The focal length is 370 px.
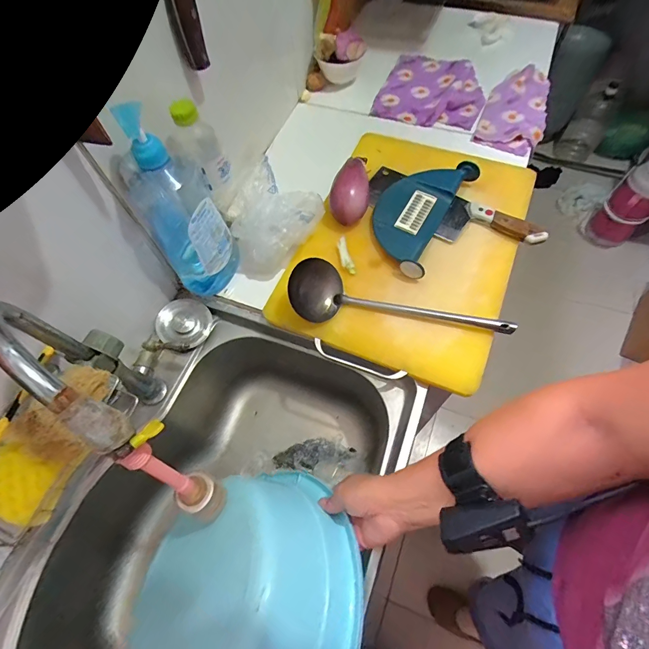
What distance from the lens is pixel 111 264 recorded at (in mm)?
476

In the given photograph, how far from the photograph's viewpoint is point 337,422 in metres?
0.681

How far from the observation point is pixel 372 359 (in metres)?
0.526

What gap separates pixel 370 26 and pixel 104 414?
1.138m

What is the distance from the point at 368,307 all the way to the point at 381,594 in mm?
945

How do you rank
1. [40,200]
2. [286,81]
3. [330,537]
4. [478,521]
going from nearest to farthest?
[478,521] → [40,200] → [330,537] → [286,81]

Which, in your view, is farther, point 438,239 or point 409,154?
point 409,154

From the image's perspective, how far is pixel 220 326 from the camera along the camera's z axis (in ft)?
2.021

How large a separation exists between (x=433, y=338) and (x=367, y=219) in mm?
228

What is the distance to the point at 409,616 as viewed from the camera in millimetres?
1022

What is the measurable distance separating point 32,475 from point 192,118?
1.443 ft

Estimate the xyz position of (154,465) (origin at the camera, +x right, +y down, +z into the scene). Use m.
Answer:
(-0.151, 0.126, 0.327)

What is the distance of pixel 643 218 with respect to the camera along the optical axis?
4.988 ft

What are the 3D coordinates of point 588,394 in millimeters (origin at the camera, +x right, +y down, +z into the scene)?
(199, 53, 278)

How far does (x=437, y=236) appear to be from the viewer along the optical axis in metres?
0.600

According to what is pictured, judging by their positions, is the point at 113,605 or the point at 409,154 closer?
the point at 113,605

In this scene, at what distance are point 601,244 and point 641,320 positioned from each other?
41.0 cm

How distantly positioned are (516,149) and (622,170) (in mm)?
1705

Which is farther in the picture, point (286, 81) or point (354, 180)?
point (286, 81)

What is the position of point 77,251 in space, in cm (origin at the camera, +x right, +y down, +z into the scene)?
(-28.2, -8.3, 42.1)

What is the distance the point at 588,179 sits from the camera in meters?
1.830

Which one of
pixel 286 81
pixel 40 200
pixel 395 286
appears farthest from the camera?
pixel 286 81

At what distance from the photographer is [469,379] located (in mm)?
500
